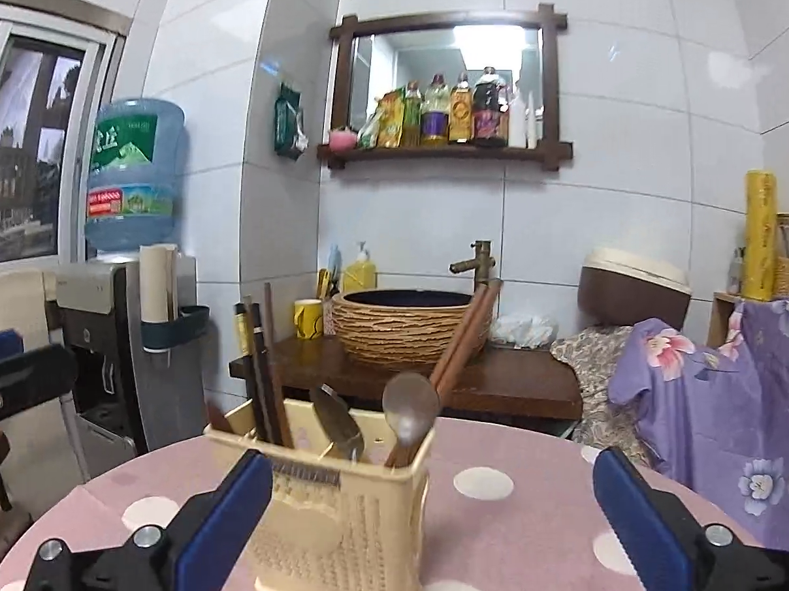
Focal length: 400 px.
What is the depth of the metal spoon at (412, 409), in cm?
24.8
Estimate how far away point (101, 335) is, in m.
0.69
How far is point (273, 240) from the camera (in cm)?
101.7
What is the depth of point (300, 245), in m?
1.16
